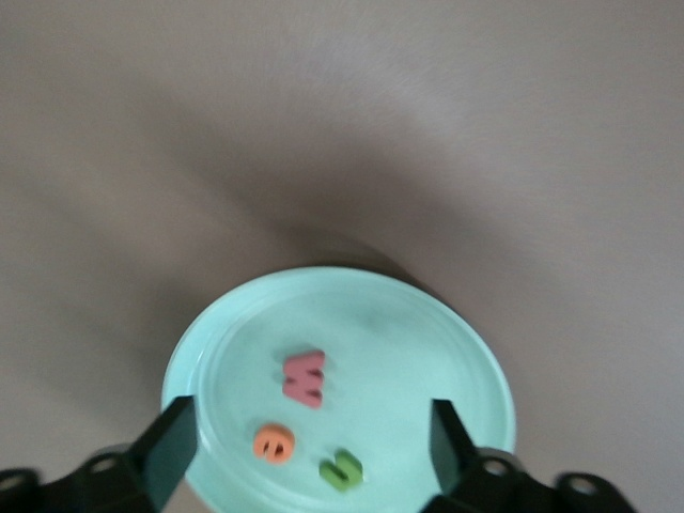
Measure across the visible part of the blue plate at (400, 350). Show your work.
True size ≈ 18.8 cm
Opposite edges: (164, 390), (508, 390)
Size in the image = 508 − 164 = 344 px
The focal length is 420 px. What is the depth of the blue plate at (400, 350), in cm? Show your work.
Distance from the camera = focal length × true size / size in the image = 420 × 18.8 / 344 = 23.0 cm
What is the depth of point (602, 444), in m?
0.249
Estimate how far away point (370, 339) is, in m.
0.236
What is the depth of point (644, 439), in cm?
24.6
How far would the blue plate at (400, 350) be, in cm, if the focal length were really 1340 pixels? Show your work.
Distance from the camera = focal length × true size / size in the image = 1340 × 18.8 / 344 = 73.2 cm
